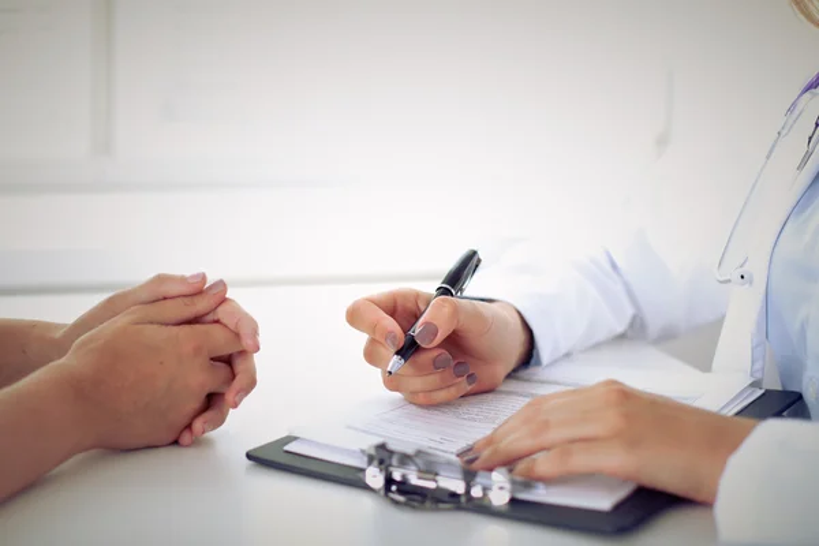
What's the depth to the pen at [442, 290]?
The photo places the pen at [442, 290] at a depth of 983 millimeters.
Can you tell if the clipboard is closer to the camera than the white paper form at [507, 403]? True or false?
True.
Depth of pixel [325, 438] from the viewer?
Measured from the camera, pixel [325, 438] is 811 millimeters away.
From the camera, how far is the black clipboard clip?
In this image, the depth of the black clipboard clip is roughly 754 millimeters.
Depth to pixel [176, 322], please.
From where the picture was taken, pixel [176, 322] is about 895 millimeters away.
Could you tell me how far apart the pen at [442, 290] and the white paper form at [507, 403] really are?
The actual distance between the pen at [442, 290] and the white paper form at [507, 403] is close to 115 millimeters.
What is the distance between the camera and pixel [713, 447]?
Measured from the camera, pixel [713, 447] is 731 millimeters away.
camera to pixel [788, 288] distance pls
Along the camera's viewing axis, pixel [788, 288] is 963 millimeters out.
